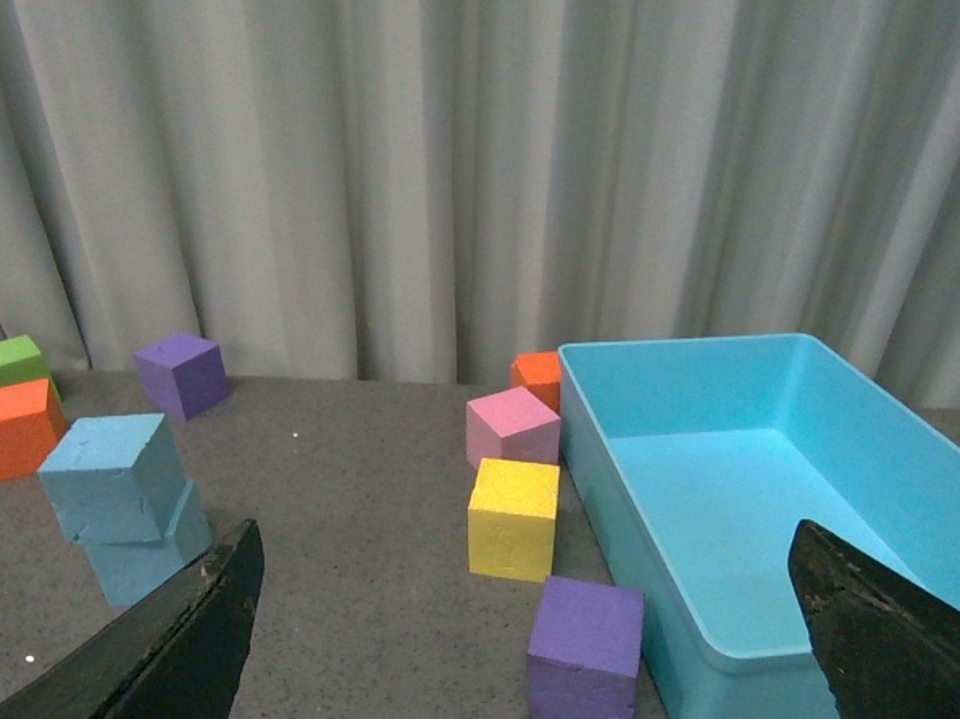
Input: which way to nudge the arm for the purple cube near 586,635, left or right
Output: right
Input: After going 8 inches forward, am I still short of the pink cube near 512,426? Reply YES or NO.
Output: YES
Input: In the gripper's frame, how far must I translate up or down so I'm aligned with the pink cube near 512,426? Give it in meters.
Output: 0.208 meters down
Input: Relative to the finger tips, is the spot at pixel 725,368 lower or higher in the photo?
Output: higher
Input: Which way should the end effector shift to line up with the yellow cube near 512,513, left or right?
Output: right
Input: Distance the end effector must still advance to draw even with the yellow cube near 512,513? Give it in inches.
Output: 9.7 inches
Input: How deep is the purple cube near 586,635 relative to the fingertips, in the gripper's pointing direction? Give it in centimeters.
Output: 15.4 centimeters
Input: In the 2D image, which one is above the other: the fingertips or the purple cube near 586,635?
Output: the fingertips
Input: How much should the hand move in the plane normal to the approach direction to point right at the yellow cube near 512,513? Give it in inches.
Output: 1.0 inches to the right, then 8.1 inches down
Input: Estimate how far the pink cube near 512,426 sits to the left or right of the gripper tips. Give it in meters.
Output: 0.032 meters to the right
